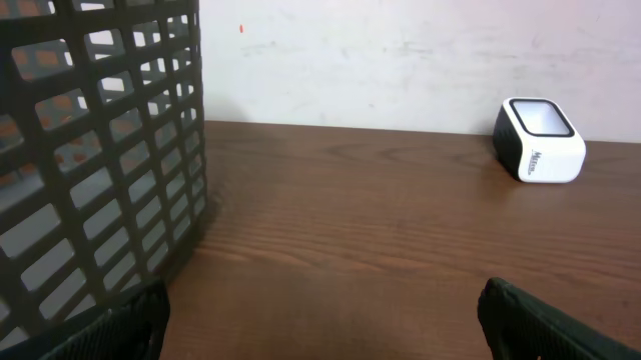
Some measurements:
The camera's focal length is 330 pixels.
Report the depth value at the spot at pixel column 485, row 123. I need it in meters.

About 0.584 m

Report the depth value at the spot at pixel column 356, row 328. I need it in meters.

About 0.265 m

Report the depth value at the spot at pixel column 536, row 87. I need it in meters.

About 0.544 m

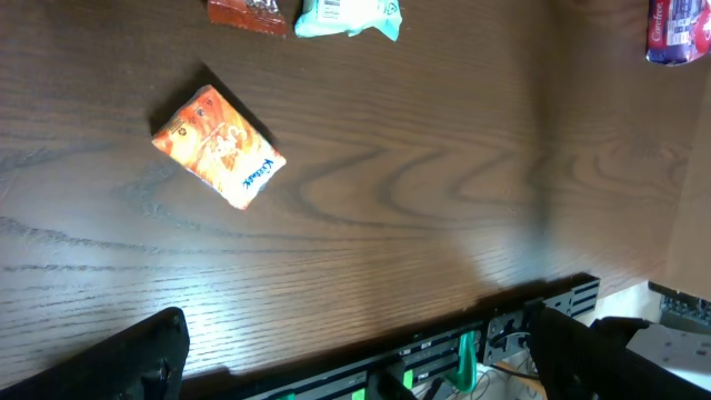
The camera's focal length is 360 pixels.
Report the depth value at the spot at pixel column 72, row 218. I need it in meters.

About 0.228 m

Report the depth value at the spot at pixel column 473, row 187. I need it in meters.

About 0.428 m

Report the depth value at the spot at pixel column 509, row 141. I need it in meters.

About 0.448 m

